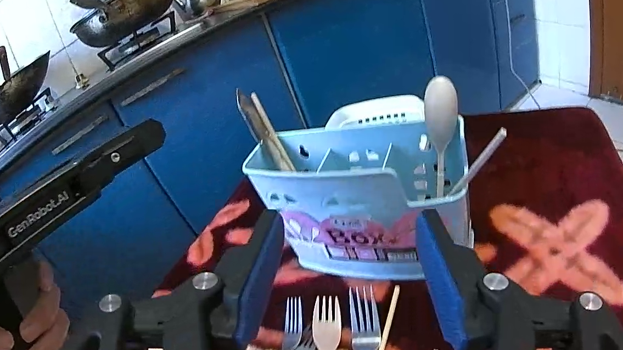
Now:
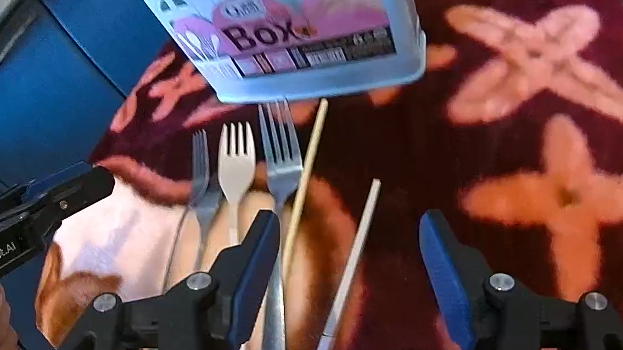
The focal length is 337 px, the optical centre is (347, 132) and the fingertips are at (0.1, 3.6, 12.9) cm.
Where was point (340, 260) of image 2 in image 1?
out of view
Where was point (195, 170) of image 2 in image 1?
[287, 325]
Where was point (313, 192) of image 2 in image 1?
out of view
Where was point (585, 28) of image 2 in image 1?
[596, 225]
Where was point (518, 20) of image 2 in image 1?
[545, 220]
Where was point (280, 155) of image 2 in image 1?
[363, 326]
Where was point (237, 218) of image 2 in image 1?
out of view
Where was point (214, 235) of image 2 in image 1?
out of view
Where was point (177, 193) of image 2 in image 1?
[270, 339]
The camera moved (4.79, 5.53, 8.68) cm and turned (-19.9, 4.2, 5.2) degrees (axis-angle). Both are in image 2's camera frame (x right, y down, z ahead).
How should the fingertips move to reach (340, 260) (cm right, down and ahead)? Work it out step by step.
Same point in image 1: out of view, so can't triangulate
Estimated depth ~ 16.6 cm
Right of the camera ~ -0.4 cm
Down from the camera ~ 6.7 cm
From the fingertips = (right, down, depth) - fingertips = (-0.4, 6.7, 16.6) - (0.1, 3.6, 12.9) = (-0.5, 3.1, 3.7) cm
If I closed now, would that point be between the fingertips? no
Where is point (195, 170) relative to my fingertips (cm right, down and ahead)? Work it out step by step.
Same point in image 1: (287, 325)
Lens distortion: too large to triangulate
Estimated depth ~ 23.6 cm
Right of the camera ~ -11.6 cm
Down from the camera ~ 2.9 cm
From the fingertips = (right, down, depth) - fingertips = (-11.6, 2.9, 23.6) - (0.1, 3.6, 12.9) = (-11.7, -0.7, 10.7) cm
If I closed now, would that point be between the fingertips? no
